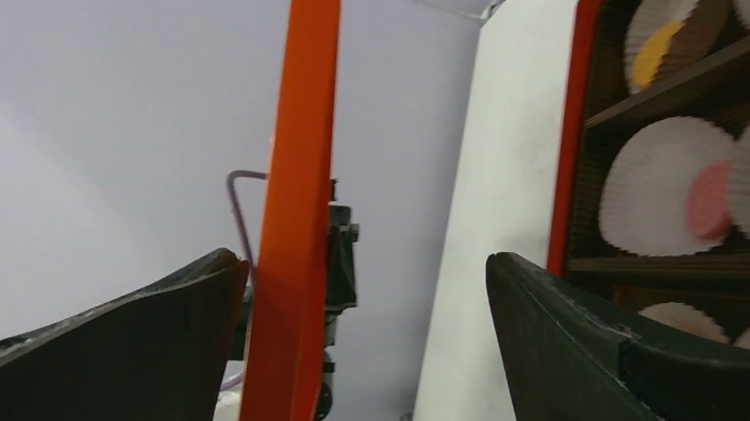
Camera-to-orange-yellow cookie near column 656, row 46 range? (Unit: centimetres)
29.9
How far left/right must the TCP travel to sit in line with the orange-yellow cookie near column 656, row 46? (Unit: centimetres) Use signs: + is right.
+18.9
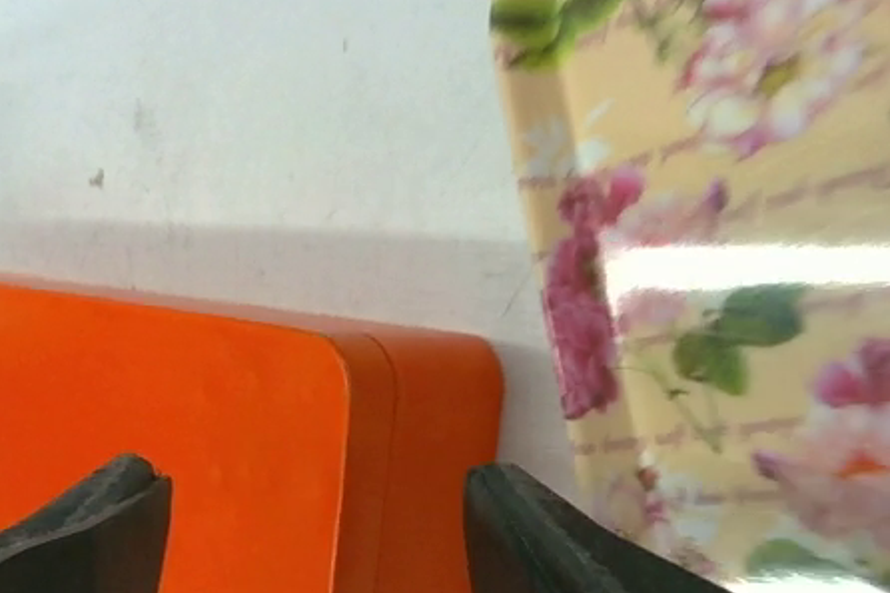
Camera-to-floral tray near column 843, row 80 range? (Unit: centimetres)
18.1
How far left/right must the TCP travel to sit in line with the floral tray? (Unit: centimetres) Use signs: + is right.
+11.1
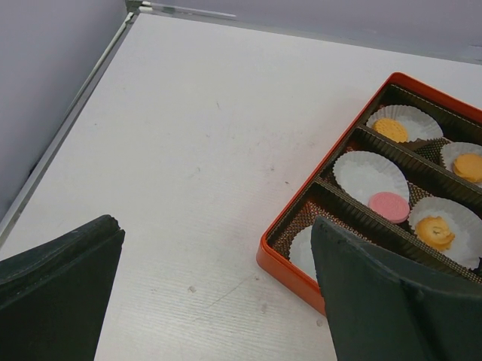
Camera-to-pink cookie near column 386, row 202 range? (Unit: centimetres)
38.7
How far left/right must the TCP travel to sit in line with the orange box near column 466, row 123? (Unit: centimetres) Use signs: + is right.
+31.8
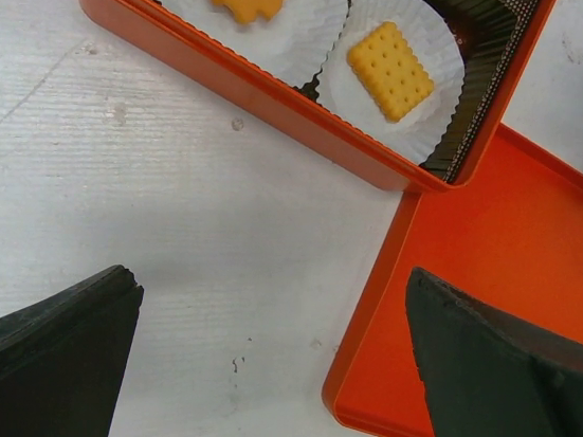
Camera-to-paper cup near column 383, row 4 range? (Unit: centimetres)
24.7
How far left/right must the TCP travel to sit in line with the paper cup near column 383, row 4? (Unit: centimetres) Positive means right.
+5.8
